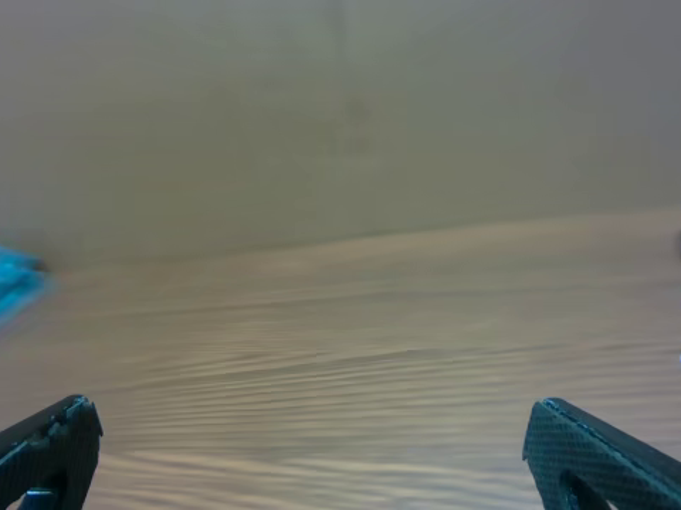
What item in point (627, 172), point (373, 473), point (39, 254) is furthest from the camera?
point (39, 254)

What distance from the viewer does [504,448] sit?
30.0cm

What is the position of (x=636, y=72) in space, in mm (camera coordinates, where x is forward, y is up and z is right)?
(501, 193, 311)

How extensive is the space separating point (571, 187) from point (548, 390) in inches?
12.52

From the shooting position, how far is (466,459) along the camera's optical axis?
29.7 centimetres

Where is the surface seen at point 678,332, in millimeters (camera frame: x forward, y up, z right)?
(365, -59, 257)

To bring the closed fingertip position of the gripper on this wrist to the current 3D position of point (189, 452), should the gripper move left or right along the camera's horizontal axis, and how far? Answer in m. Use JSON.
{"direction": "left", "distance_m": 0.110}

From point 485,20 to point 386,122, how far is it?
0.492 feet

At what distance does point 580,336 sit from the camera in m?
0.380

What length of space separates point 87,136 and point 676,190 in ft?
2.507

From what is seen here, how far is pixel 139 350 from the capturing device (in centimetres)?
49.1

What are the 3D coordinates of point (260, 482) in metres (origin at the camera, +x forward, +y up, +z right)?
(0.309, -0.154, -0.055)

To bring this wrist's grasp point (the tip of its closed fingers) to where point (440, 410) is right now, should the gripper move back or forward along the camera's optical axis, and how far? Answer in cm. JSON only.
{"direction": "forward", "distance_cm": 24.4}

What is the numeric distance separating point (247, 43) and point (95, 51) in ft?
0.696

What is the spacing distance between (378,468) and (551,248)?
0.330m

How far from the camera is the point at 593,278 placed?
17.71 inches

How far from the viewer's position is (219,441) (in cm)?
35.0

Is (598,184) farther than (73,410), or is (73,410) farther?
(598,184)

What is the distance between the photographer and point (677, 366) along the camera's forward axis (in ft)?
1.097

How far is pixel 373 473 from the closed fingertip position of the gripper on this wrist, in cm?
23.4

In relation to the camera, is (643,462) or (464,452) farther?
(464,452)

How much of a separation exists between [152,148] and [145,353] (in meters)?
0.305

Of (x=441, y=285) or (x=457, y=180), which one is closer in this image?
(x=441, y=285)

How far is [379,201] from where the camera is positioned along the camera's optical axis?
61.8cm

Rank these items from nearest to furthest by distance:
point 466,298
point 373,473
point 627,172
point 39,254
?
point 373,473, point 466,298, point 627,172, point 39,254

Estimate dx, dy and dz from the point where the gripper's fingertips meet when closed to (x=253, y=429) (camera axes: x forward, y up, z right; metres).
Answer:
(0.260, -0.102, -0.062)

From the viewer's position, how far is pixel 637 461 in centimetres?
6.9
